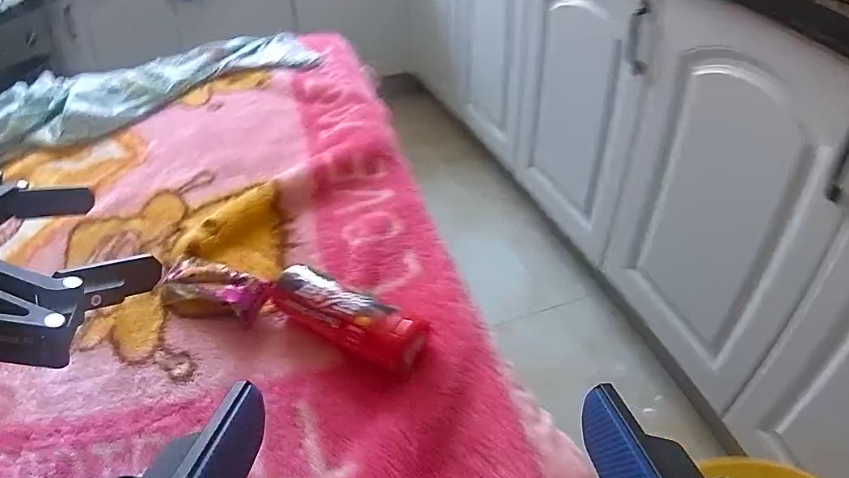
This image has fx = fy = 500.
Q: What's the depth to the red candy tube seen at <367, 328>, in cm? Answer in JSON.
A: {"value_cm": 25}
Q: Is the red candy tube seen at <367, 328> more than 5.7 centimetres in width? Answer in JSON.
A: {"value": false}
